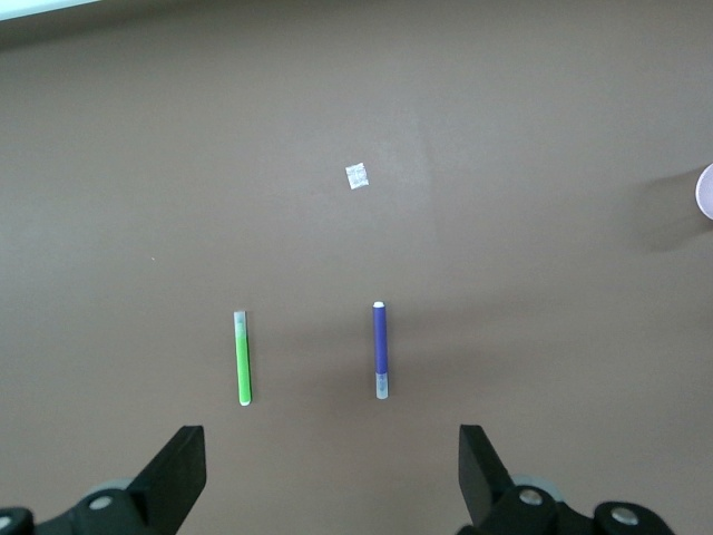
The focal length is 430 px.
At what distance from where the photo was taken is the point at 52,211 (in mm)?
599

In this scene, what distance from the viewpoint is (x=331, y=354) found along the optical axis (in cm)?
59.1

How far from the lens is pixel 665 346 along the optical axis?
1.834 ft

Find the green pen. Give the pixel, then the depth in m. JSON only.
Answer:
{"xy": [244, 357], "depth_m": 0.595}

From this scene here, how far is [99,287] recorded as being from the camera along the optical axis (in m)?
0.60

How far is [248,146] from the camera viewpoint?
571 mm

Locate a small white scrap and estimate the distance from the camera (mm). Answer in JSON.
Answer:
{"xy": [357, 175], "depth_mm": 565}

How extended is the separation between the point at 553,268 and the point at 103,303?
0.62 m

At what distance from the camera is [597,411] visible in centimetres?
57.4

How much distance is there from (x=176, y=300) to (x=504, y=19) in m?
0.56

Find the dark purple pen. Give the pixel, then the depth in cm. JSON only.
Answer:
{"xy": [379, 352], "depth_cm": 58.2}

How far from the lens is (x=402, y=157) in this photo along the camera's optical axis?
55.9 centimetres

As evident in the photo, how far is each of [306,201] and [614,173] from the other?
395 mm

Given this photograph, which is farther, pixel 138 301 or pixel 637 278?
pixel 138 301

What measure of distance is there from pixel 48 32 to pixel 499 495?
750 millimetres

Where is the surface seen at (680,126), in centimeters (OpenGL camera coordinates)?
(39.8, 18.1, -53.2)

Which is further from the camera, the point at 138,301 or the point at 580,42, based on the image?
the point at 138,301

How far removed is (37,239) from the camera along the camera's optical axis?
1.983 feet

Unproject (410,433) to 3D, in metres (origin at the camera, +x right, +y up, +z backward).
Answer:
(0.070, -0.222, -0.594)
